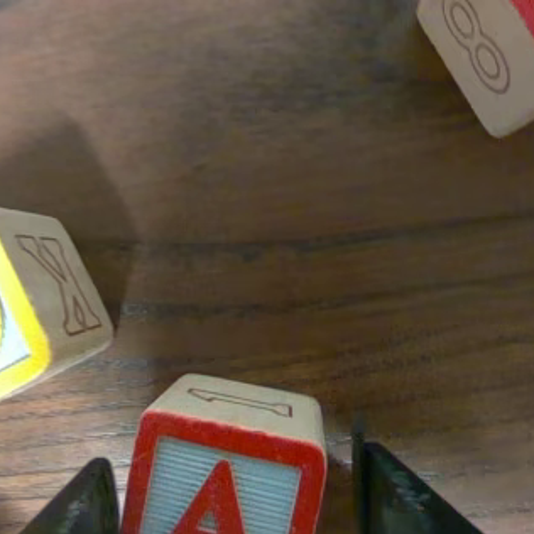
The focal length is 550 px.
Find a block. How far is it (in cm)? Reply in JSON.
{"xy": [225, 482], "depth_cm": 8.1}
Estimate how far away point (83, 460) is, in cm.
12.1
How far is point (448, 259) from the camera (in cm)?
10.8
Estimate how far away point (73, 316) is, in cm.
10.2
